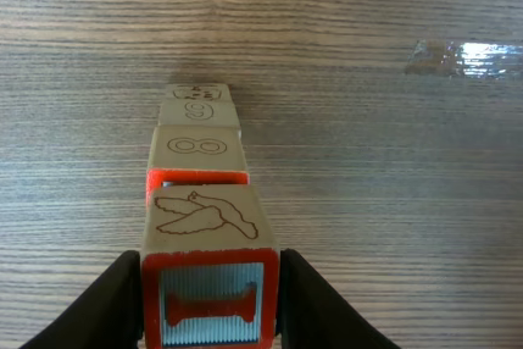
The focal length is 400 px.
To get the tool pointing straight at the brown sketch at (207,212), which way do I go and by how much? Just 0.0 inches to the left and 0.5 inches up.
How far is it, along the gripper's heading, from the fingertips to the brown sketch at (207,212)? About 0.3 inches, forward only.
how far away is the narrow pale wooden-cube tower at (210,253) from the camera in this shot 3.3 inches.
